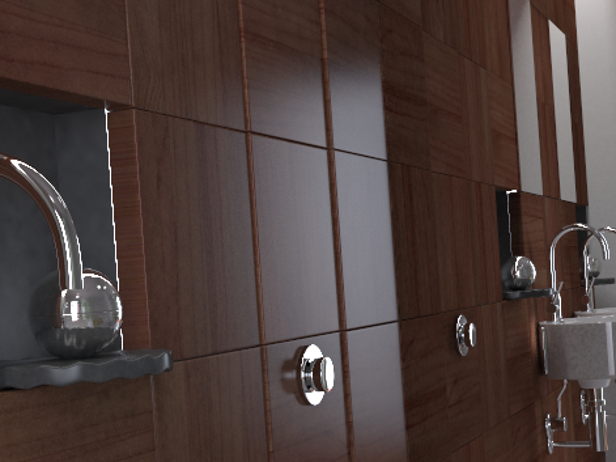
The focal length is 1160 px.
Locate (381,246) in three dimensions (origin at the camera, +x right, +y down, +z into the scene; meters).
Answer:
(0.14, 0.03, 2.23)

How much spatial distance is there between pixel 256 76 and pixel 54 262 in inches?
18.8

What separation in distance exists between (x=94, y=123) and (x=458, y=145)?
95 centimetres

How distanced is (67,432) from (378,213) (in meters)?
1.06

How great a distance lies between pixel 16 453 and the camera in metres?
1.19

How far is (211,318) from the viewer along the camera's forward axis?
1594mm

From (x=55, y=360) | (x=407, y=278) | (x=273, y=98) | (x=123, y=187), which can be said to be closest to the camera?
(x=55, y=360)

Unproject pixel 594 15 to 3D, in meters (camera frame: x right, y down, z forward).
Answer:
(0.54, -0.40, 2.15)

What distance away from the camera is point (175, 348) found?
1500 mm

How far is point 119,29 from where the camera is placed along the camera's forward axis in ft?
4.74

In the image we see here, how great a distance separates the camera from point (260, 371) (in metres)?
1.72

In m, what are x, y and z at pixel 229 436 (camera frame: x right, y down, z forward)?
(-0.11, 0.29, 1.61)

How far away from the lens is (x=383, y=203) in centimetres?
226

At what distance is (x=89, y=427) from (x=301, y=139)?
0.75m

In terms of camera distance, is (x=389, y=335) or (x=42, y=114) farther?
(x=389, y=335)

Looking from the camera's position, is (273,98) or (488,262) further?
(488,262)

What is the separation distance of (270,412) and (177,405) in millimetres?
267

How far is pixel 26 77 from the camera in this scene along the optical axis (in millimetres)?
1266

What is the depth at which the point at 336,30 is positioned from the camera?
2.10 m

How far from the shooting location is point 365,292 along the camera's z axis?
2.13 metres

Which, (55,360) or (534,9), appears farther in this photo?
(534,9)

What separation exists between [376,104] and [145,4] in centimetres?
83

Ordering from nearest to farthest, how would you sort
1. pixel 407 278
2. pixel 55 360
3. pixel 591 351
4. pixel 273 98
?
pixel 55 360
pixel 273 98
pixel 591 351
pixel 407 278
